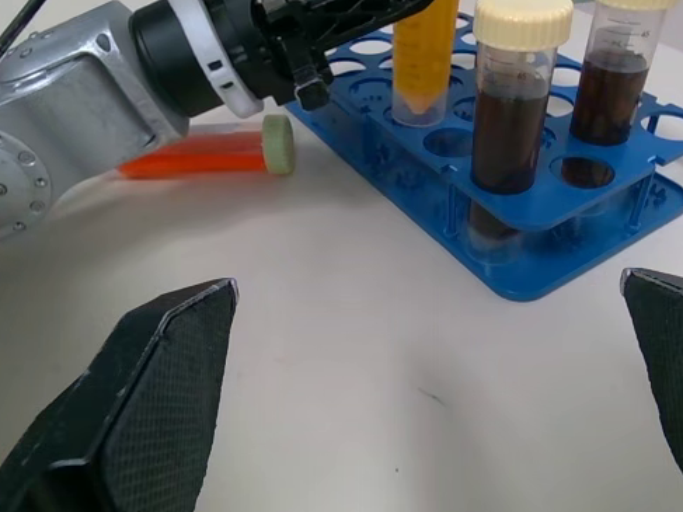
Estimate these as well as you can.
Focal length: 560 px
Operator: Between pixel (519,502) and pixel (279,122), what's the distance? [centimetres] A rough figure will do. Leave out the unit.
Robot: 24
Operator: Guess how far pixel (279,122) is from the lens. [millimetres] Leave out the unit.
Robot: 326
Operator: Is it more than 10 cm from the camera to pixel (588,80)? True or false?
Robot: true
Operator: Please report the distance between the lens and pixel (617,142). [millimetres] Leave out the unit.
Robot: 260
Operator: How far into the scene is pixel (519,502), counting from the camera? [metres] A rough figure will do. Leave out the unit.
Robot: 0.17
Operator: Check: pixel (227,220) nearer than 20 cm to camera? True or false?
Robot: false
